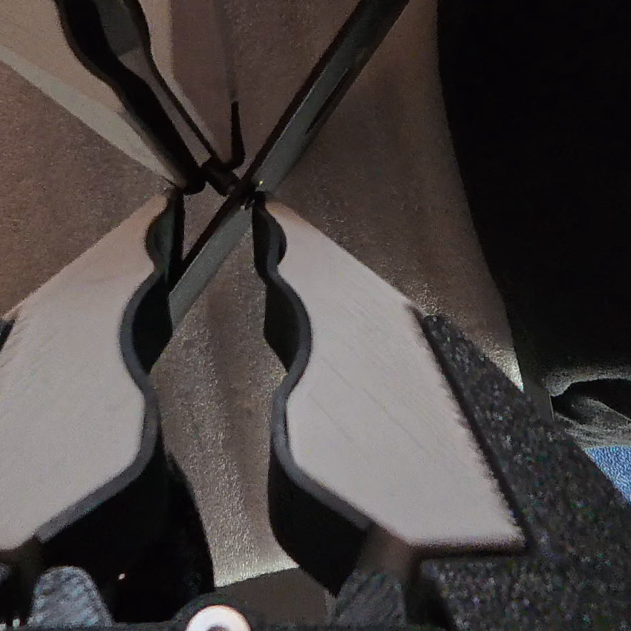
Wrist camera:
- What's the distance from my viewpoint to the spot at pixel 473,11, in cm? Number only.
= 25.0
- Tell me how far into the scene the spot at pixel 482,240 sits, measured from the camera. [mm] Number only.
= 285
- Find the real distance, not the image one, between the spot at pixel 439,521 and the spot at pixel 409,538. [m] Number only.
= 0.004
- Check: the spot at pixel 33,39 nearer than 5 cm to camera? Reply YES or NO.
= NO
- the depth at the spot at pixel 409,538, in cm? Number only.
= 6.9
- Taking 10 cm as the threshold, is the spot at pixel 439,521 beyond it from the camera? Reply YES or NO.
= NO
